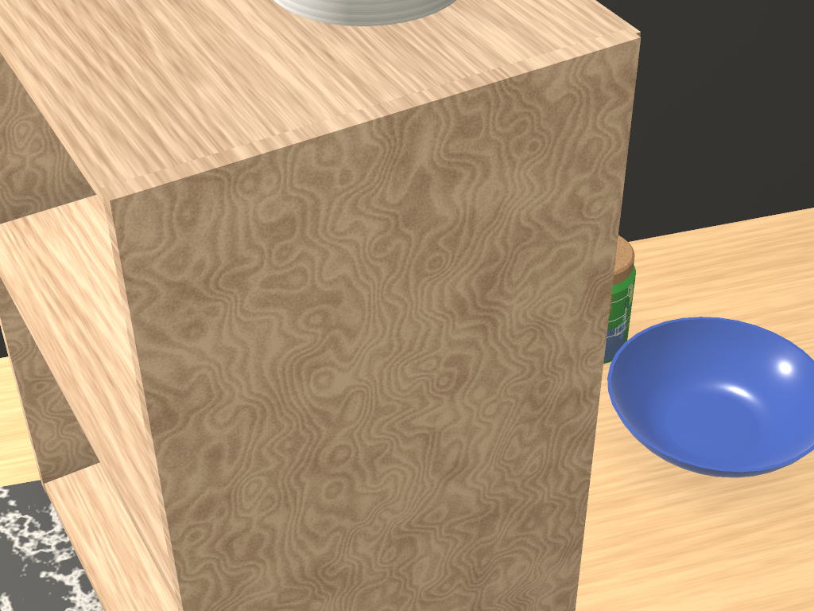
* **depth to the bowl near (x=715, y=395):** 117.1 centimeters
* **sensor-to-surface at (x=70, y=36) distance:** 62.4 centimeters
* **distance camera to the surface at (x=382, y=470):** 70.3 centimeters
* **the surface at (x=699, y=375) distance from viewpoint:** 118.4 centimeters
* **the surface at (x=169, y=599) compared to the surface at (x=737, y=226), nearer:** the surface at (x=169, y=599)
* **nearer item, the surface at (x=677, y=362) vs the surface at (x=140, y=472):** the surface at (x=140, y=472)
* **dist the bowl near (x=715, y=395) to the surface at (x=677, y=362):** 4.3 centimeters
